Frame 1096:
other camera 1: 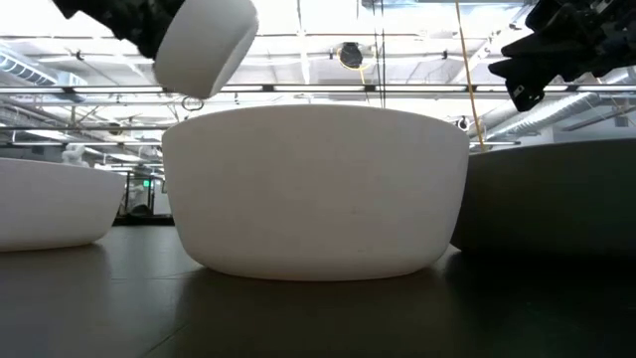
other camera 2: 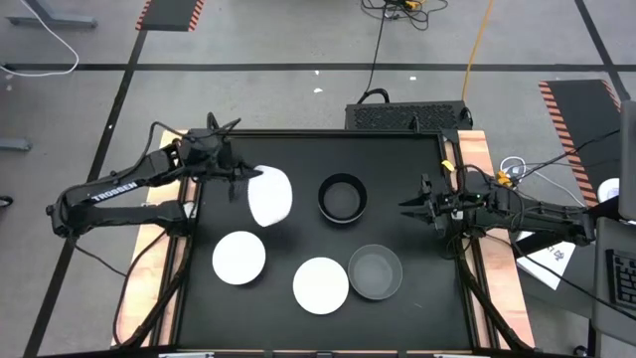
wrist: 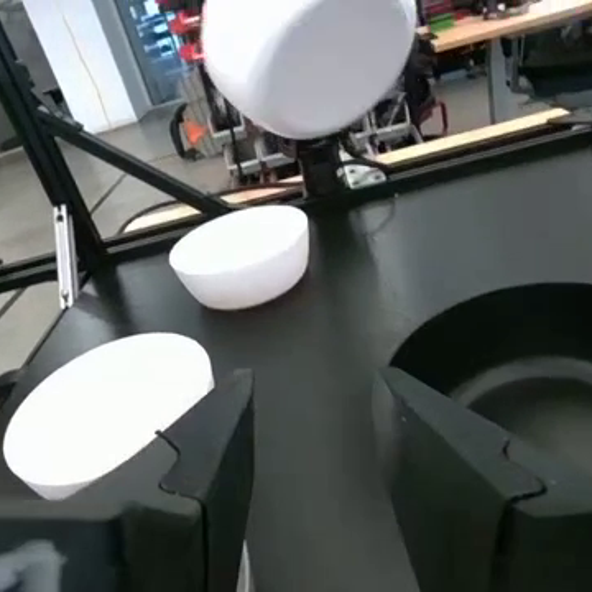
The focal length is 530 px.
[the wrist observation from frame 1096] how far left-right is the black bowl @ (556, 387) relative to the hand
7.3 inches right
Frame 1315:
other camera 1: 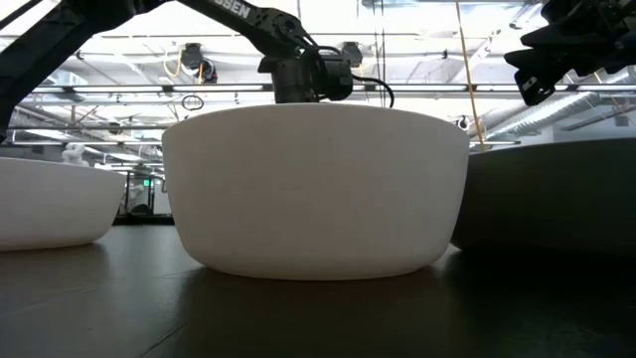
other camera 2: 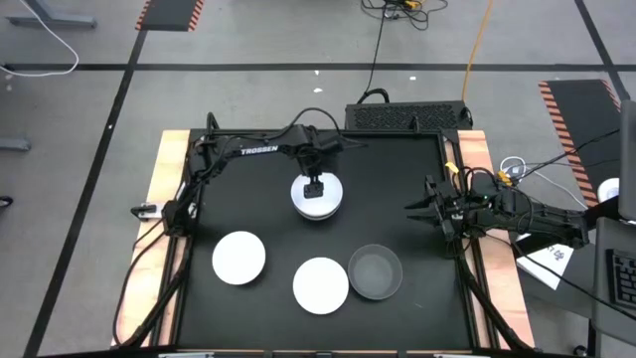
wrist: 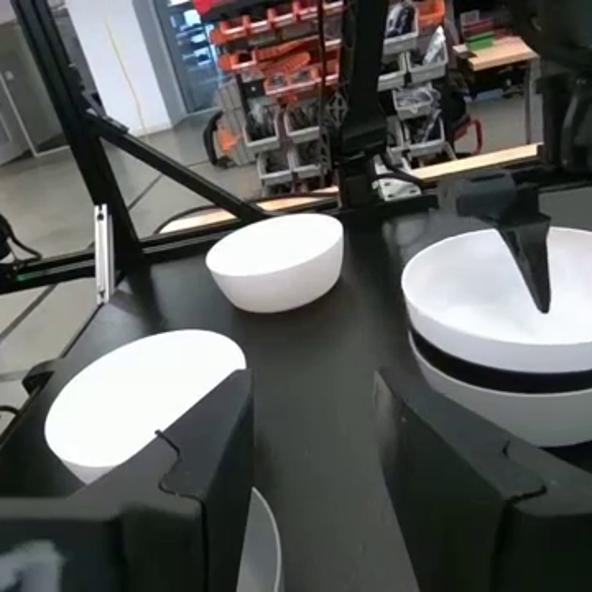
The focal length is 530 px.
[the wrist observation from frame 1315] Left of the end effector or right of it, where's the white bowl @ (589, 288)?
Right
